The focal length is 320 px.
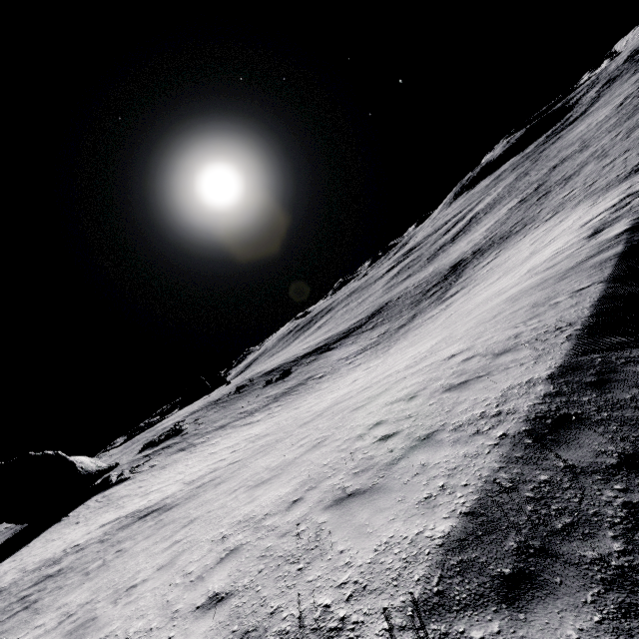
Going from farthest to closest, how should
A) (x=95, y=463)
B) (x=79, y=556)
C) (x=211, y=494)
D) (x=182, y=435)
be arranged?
(x=182, y=435) → (x=95, y=463) → (x=79, y=556) → (x=211, y=494)

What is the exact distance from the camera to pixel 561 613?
273 cm

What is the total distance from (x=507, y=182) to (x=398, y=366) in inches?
3294

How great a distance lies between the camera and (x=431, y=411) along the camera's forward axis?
23.9ft

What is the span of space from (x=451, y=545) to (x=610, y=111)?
8445 centimetres

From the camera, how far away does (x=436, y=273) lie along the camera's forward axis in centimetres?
4859

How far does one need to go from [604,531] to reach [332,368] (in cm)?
3205

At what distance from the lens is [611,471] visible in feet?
12.8

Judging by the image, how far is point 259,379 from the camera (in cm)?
4884

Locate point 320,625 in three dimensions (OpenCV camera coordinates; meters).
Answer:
(0.02, 3.20, 3.35)

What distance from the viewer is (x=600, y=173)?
32.7m

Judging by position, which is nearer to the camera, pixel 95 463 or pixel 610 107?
pixel 95 463

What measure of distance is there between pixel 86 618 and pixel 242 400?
113ft

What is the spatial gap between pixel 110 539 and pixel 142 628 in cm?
1017

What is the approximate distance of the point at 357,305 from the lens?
78.8 metres

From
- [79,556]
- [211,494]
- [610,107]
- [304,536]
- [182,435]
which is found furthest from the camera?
[610,107]

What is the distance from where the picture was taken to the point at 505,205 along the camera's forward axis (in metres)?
58.2

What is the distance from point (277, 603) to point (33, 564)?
18.8 metres

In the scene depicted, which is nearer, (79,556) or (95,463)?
(79,556)

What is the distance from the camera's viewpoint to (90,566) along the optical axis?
10195 millimetres

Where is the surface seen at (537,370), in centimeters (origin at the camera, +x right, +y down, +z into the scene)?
(454, 107, 664)

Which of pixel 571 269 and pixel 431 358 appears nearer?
pixel 431 358

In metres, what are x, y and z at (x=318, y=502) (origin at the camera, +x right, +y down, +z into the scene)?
(-0.03, 3.34, 5.83)
